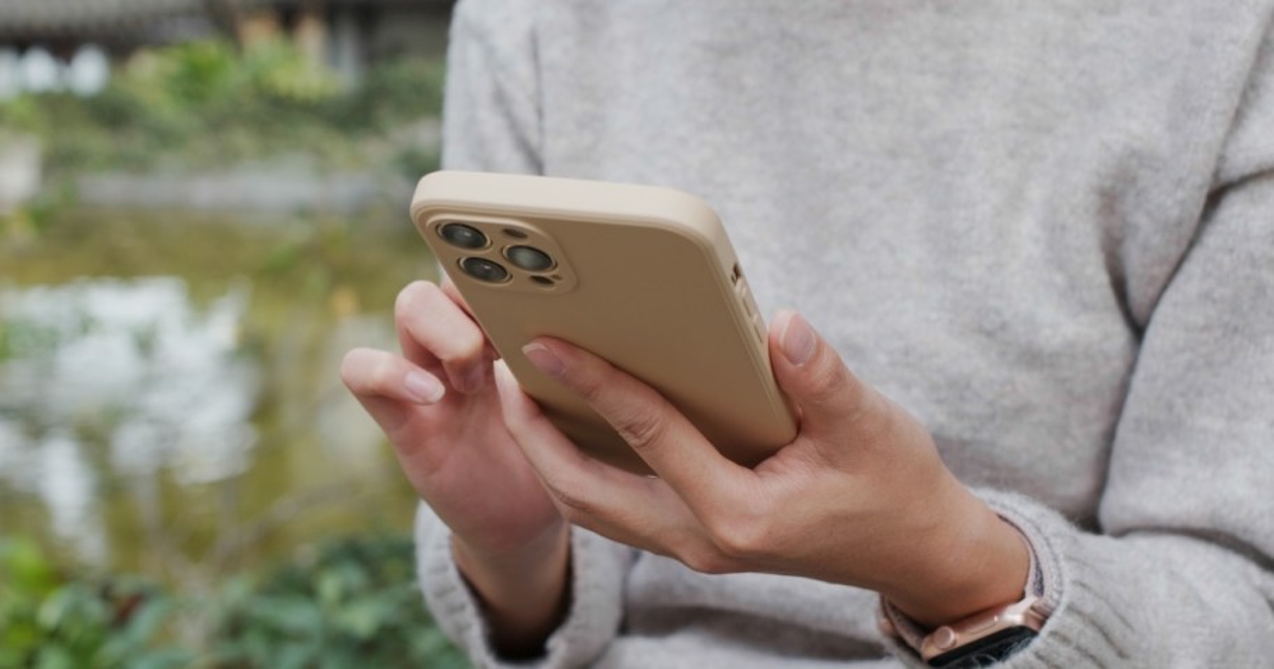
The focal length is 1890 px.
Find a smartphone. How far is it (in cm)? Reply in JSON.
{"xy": [612, 299], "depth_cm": 49.7}
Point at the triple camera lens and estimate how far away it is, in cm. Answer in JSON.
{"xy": [491, 266], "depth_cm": 50.0}
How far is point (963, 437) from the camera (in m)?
0.673
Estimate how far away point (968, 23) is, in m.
0.681
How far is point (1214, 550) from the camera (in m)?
0.627
